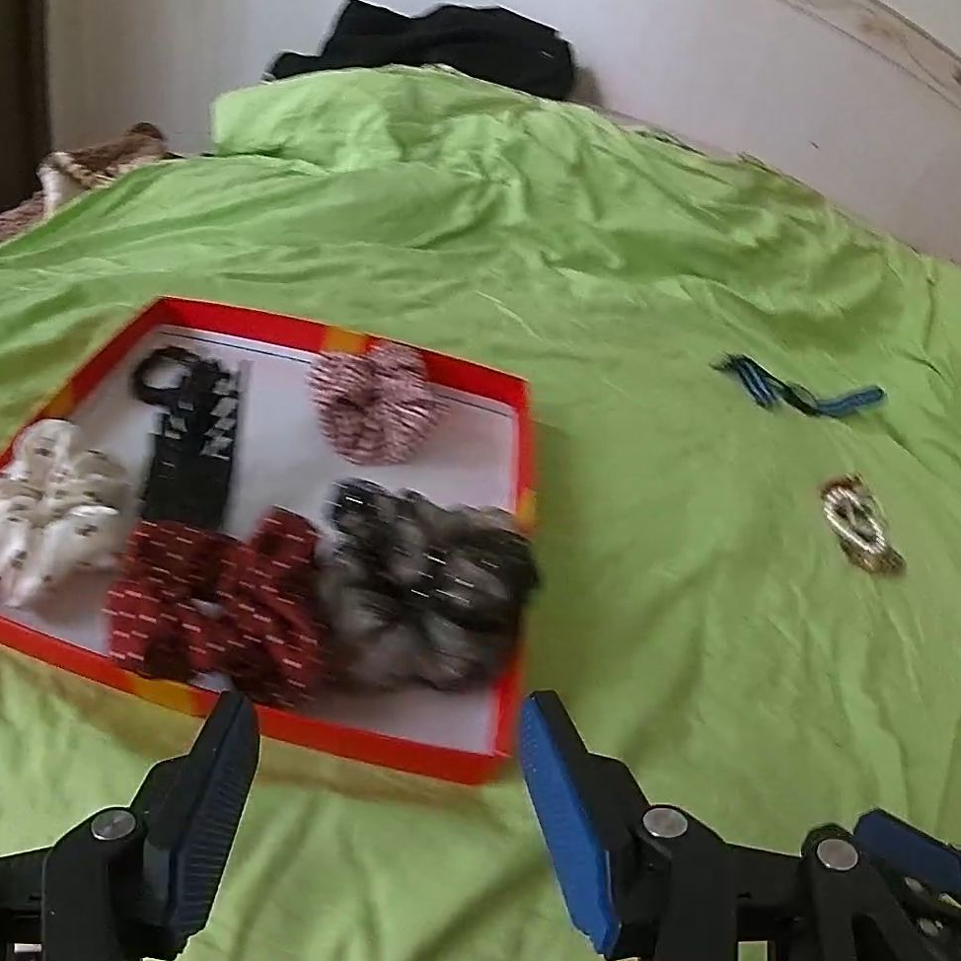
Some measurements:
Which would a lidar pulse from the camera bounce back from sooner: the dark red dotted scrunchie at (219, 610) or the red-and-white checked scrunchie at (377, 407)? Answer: the dark red dotted scrunchie
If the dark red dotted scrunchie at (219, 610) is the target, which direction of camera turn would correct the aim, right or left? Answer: left
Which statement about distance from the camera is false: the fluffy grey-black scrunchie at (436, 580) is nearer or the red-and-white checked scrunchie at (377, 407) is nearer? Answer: the red-and-white checked scrunchie is nearer
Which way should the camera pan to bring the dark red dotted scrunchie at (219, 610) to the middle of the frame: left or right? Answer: left
